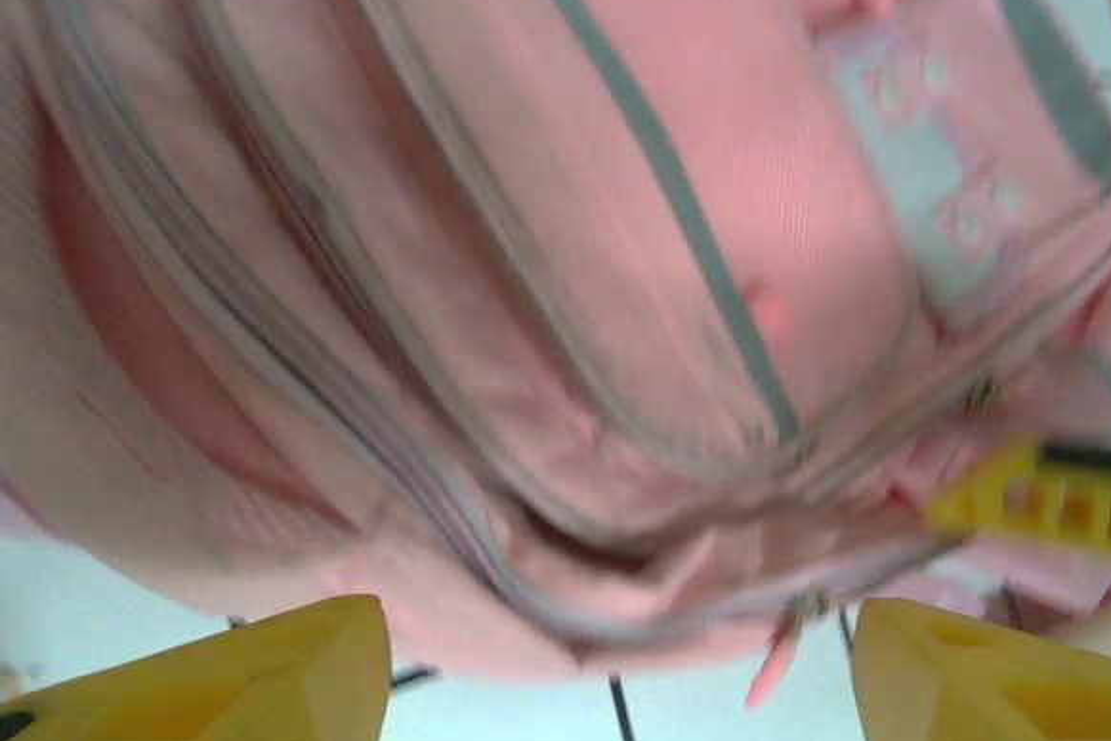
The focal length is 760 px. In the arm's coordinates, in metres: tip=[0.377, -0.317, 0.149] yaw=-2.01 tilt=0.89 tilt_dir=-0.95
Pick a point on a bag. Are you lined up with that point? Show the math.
Bag: at (554, 274)
Going straight down, the gripper lands at: (414, 611)
Gap right in the picture ≈ 0.022 m
Gap up in the picture ≈ 0.076 m
Picture right, in the arm's axes = (cos(yaw), sin(yaw)) = (cos(-2.01), sin(-2.01)) = (-0.425, -0.905)
Picture up, in the arm's axes = (-sin(yaw), cos(yaw)) = (0.905, -0.425)
Move = gap right · picture right + gap up · picture up = 0.022 · (-0.425, -0.905) + 0.076 · (0.905, -0.425) = (0.059, -0.052) m
Goal = tip + move = (0.377, -0.317) + (0.059, -0.052) = (0.436, -0.369) m
Distance to move = √(0.059² + (-0.052)²) = 0.079 m
Lined up (within 0.02 m)? 0.079 ≥ 0.02, so no
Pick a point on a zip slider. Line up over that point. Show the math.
Zip slider: at (808, 608)
Going straight down, the gripper lands at: (414, 611)
Gap right in the picture ≈ 0.106 m
Gap up in the picture ≈ -0.001 m
Picture right, in the arm's axes = (cos(yaw), sin(yaw)) = (cos(-2.01), sin(-2.01)) = (-0.425, -0.905)
Picture up, in the arm's axes = (-sin(yaw), cos(yaw)) = (0.905, -0.425)
Move = gap right · picture right + gap up · picture up = 0.106 · (-0.425, -0.905) + (-0.001) · (0.905, -0.425) = (-0.046, -0.096) m
Goal = tip + move = (0.377, -0.317) + (-0.046, -0.096) = (0.331, -0.413) m
Distance to move = √((-0.046)² + (-0.096)²) = 0.106 m
Lined up before moving (within 0.02 m)? 0.106 ≥ 0.02, so no
